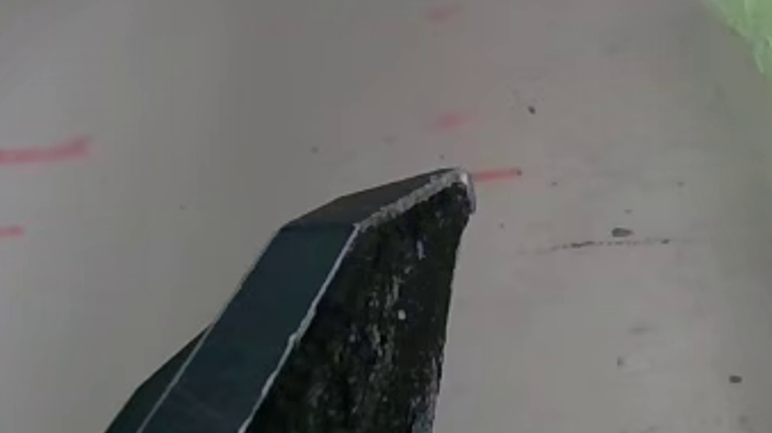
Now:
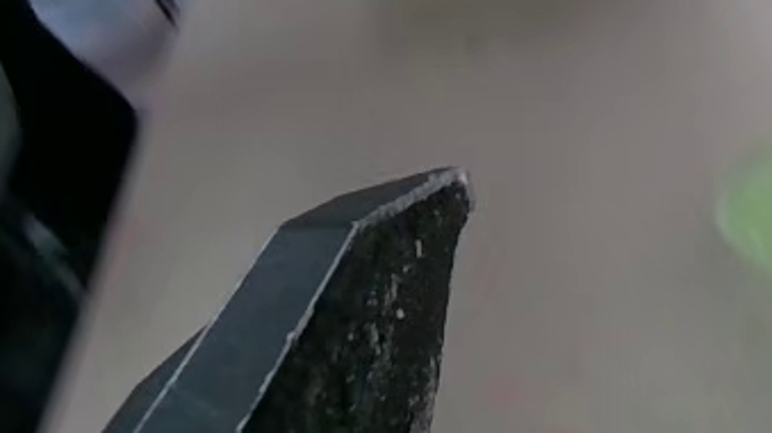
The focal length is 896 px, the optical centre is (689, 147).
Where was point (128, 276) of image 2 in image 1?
out of view
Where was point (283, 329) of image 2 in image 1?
on the gripper
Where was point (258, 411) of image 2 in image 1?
on the gripper
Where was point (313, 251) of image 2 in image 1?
on the gripper
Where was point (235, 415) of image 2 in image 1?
on the gripper
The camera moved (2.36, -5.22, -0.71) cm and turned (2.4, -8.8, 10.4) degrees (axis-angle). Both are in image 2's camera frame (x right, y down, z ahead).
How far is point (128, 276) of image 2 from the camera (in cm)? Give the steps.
Same point in image 1: out of view, so can't triangulate
Depth by eye ≈ 29.4 cm
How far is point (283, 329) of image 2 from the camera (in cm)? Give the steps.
Same point in image 1: it moves with the camera, so can't triangulate
Depth by eye ≈ 6.4 cm
